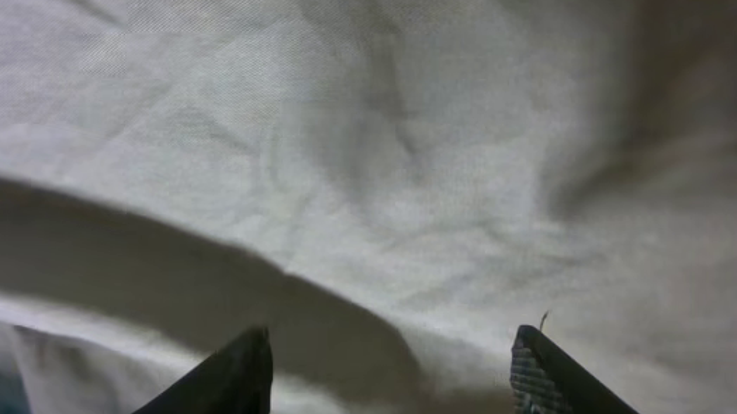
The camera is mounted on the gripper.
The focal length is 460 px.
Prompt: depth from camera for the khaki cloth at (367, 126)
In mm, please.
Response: ~102 mm.

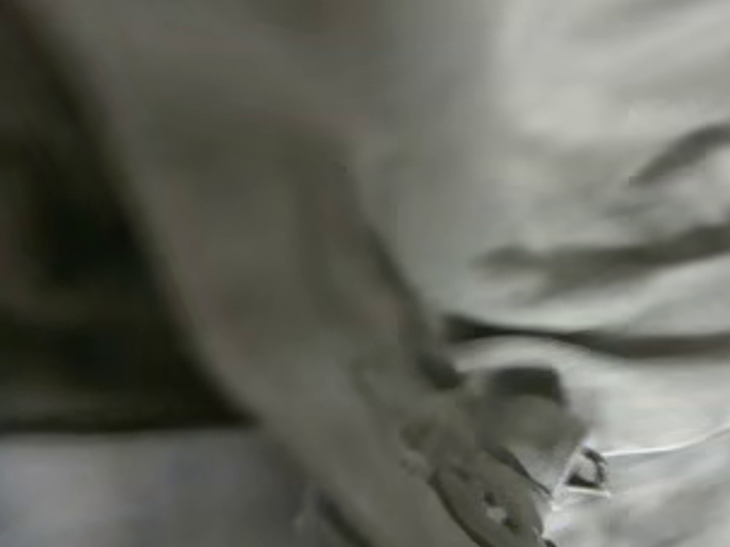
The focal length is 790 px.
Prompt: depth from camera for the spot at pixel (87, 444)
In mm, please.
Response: ~91 mm.

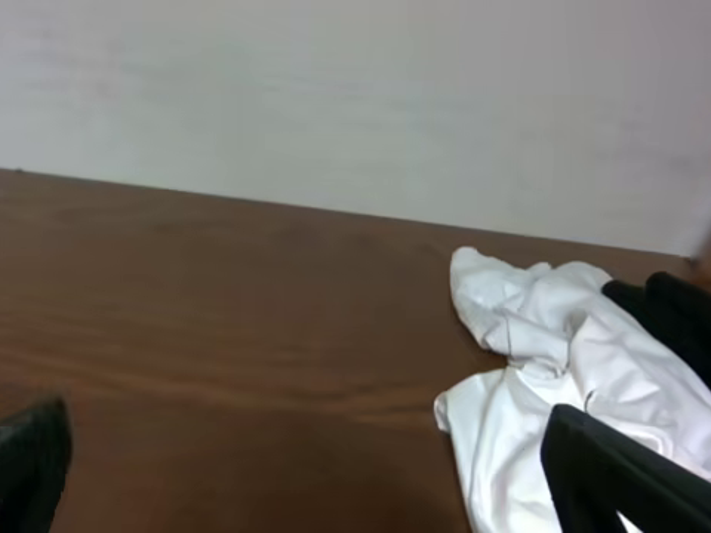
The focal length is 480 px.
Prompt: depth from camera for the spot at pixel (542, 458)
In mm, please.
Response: ~102 mm.

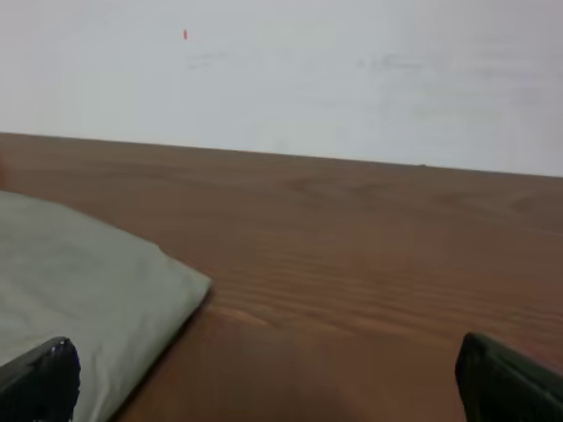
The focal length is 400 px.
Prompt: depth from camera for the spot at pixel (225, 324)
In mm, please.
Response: ~317 mm.

